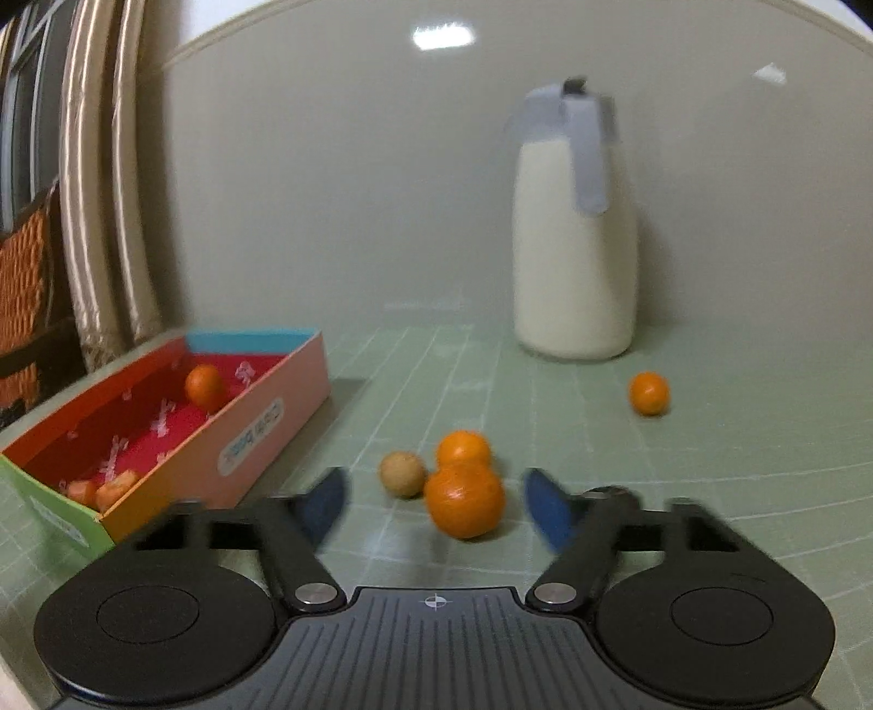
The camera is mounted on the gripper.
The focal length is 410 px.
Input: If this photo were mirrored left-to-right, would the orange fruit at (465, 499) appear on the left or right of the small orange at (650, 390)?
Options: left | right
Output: right
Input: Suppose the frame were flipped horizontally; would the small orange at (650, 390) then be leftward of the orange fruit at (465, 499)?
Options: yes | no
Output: yes
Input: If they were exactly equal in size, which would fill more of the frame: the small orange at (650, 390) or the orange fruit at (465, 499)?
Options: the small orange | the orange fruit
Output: the orange fruit
